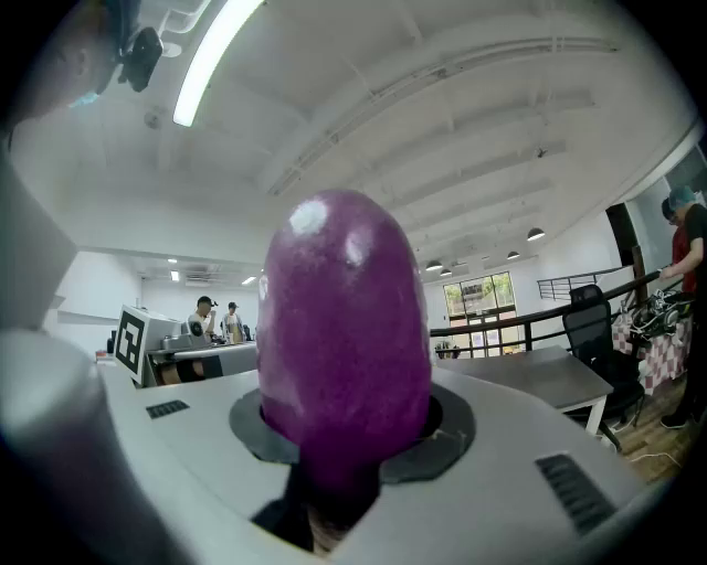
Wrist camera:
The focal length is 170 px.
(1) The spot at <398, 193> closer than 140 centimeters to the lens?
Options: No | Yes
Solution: No
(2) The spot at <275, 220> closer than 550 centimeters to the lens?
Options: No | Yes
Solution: Yes
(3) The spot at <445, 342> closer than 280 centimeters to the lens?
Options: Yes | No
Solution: No
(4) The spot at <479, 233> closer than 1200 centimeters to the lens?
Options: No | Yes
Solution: Yes
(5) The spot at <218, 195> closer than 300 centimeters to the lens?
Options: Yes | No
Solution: Yes
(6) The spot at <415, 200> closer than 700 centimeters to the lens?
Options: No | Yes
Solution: Yes
